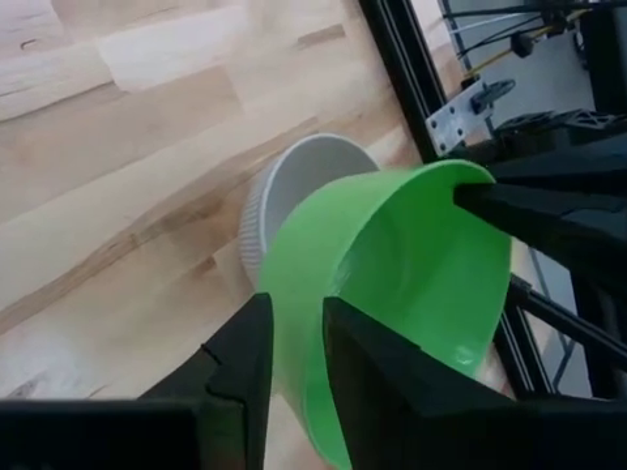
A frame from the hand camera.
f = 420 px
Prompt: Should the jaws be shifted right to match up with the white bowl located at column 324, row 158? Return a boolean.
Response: true

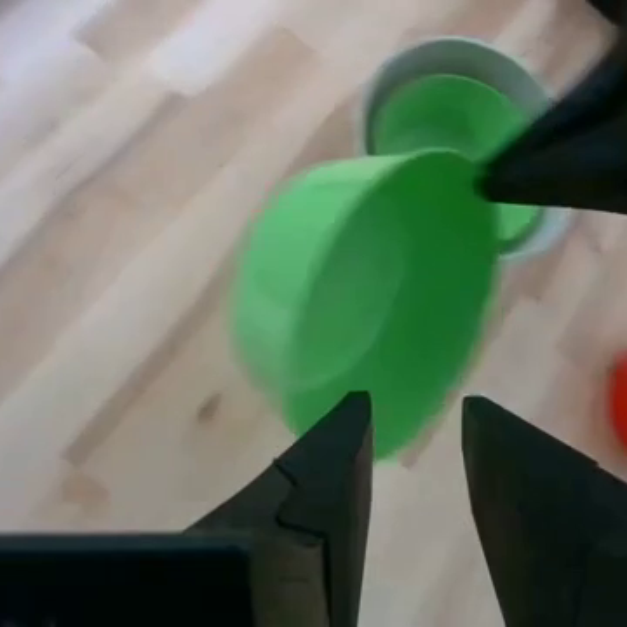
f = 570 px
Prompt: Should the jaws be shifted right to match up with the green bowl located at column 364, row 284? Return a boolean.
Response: false

